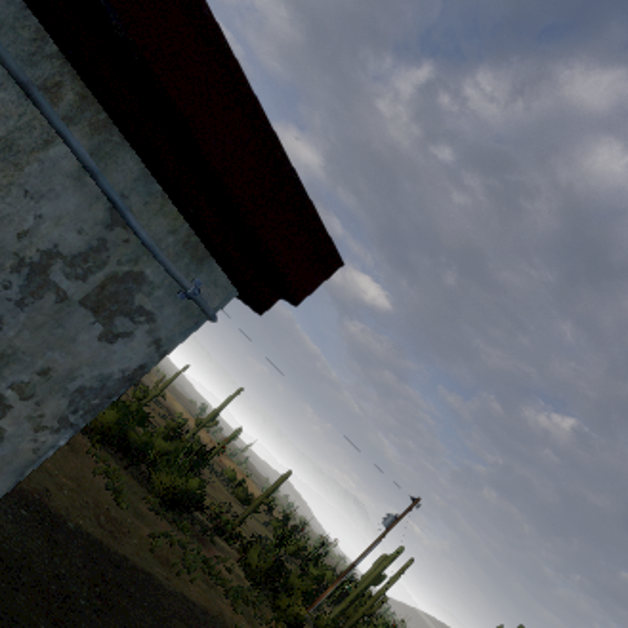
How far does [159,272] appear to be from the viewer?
1520 mm

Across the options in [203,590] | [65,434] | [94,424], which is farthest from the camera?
[94,424]

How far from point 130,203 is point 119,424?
2411 cm

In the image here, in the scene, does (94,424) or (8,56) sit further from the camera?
(94,424)

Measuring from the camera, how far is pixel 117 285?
4.85ft

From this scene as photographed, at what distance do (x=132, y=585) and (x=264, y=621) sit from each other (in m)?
10.5

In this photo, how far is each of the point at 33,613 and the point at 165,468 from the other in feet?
57.3

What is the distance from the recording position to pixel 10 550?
33.3 feet

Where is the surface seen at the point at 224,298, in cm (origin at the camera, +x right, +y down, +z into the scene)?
(-22, -2, 163)

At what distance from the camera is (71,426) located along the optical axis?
1530 mm

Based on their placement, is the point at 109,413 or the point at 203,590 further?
the point at 109,413

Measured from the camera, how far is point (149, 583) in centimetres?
1502

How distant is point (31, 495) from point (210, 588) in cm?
914

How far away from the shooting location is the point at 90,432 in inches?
896

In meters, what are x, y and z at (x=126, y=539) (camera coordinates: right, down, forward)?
(-5.24, 6.41, 17.04)

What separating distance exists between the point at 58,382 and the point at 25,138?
0.51 meters

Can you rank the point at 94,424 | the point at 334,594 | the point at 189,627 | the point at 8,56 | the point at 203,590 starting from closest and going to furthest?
1. the point at 8,56
2. the point at 189,627
3. the point at 203,590
4. the point at 94,424
5. the point at 334,594

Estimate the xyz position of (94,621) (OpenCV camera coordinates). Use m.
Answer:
(-3.85, 5.41, 10.40)

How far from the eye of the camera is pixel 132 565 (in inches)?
593

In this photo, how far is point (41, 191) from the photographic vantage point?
134 centimetres

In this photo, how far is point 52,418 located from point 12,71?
72cm

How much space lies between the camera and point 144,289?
1513 millimetres
